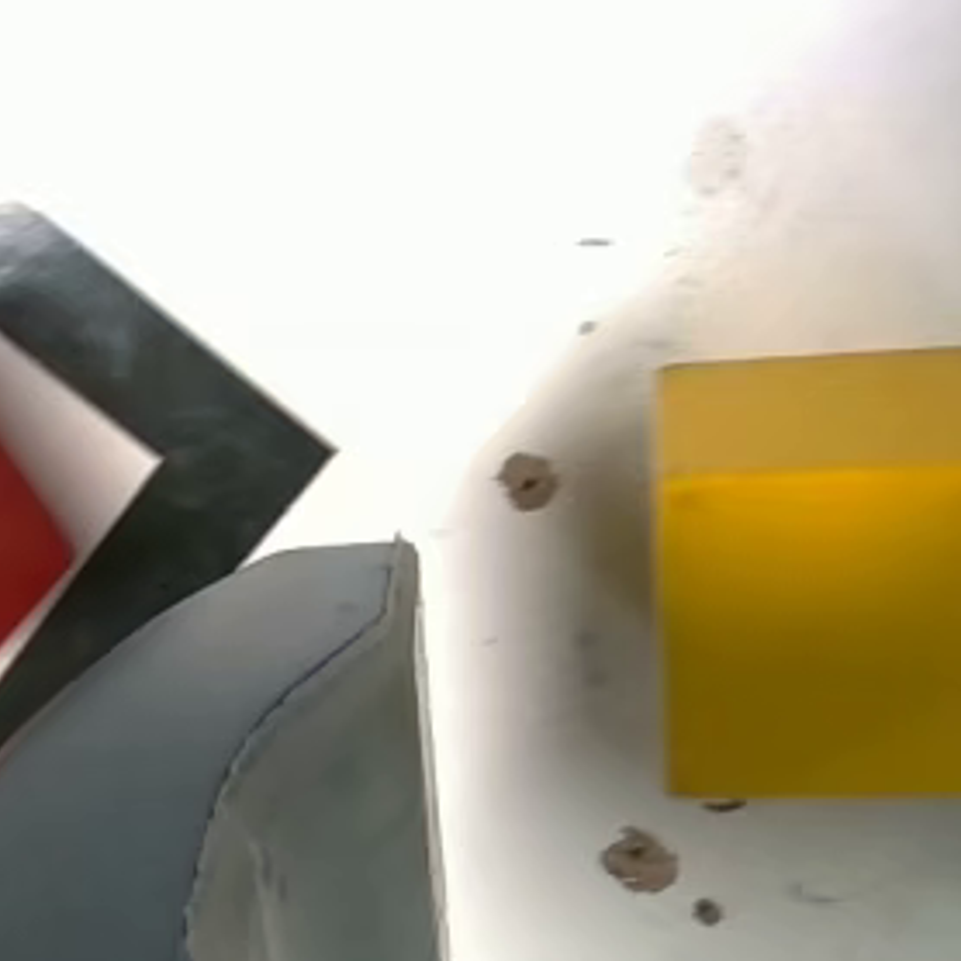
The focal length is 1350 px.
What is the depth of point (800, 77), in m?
0.15
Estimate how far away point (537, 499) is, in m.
0.18
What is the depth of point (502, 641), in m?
0.20
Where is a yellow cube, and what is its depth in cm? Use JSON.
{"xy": [865, 499], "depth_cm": 13.6}
